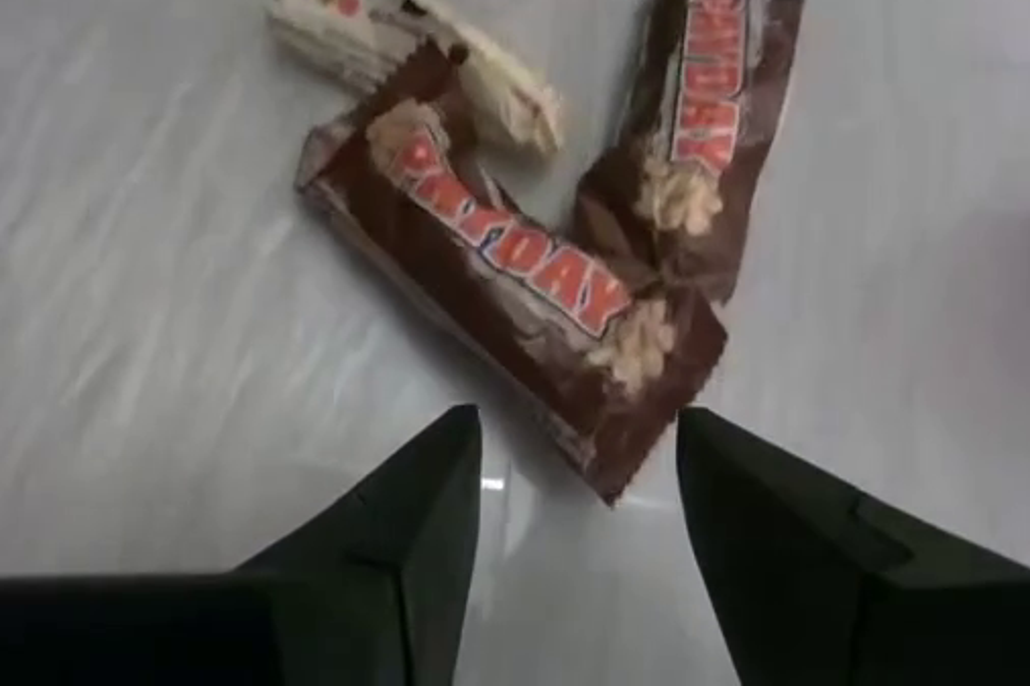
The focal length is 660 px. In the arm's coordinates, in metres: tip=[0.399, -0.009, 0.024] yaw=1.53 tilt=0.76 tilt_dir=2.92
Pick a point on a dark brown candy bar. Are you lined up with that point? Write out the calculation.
Dark brown candy bar: at (664, 196)
Going straight down, the gripper lands at: (559, 453)
Error right in the picture ~ 0.023 m
Error up in the picture ~ 0.054 m
Picture right, in the arm's axes = (cos(yaw), sin(yaw)) = (cos(1.53), sin(1.53)) = (0.041, 0.999)
Picture up, in the arm's axes = (-sin(yaw), cos(yaw)) = (-0.999, 0.041)
Move = error right * picture right + error up * picture up = 0.023 * (0.041, 0.999) + 0.054 * (-0.999, 0.041) = (-0.053, 0.025) m
Target = tip + move = (0.399, -0.009) + (-0.053, 0.025) = (0.346, 0.016) m
Distance to move = sqrt((-0.053)**2 + 0.025**2) = 0.059 m
Lined up (within 0.02 m)? 0.059 >= 0.02, so no
